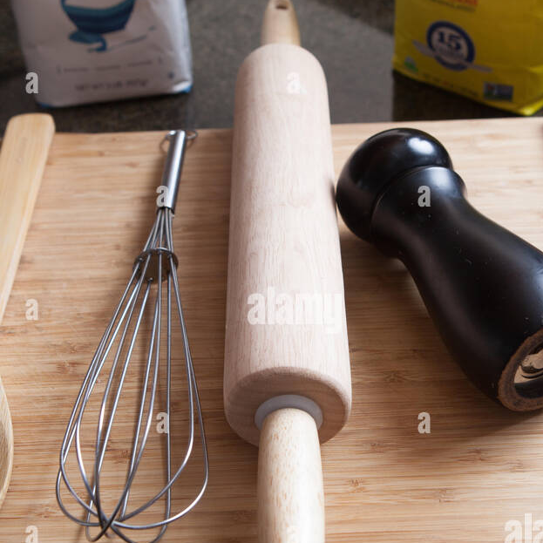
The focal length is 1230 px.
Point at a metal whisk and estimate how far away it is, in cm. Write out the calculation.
Pixel: (116, 348)
Opposite edges: (116, 531), (180, 133)
Size in the image = √((180 − 116)² + (531 − 133)²) = 403 px
Physical size ≈ 18.8 cm
Distance from the camera = focal length × physical size / size in the image = 1230 × 18.8 / 403 = 57.4 cm
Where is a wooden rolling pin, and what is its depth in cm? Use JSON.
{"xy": [283, 308], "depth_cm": 52.4}
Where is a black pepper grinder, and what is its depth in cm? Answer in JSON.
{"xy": [471, 271], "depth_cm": 53.0}
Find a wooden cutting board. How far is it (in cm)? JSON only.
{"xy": [383, 442], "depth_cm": 53.8}
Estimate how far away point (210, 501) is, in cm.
52.5
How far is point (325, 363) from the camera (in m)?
0.506
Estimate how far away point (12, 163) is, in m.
0.670
